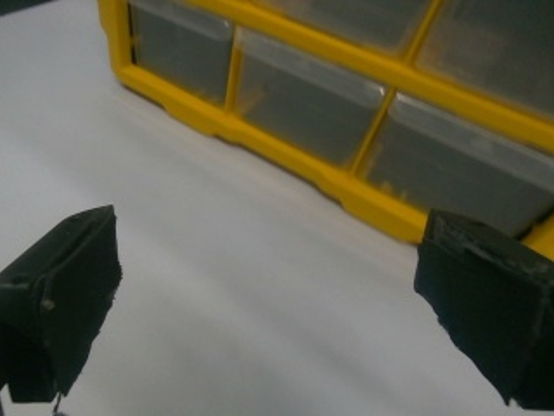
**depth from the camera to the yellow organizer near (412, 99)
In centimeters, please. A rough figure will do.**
23

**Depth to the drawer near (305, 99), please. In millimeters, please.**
282

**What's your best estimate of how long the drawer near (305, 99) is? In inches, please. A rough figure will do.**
4

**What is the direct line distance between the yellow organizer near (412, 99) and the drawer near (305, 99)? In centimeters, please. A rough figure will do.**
8

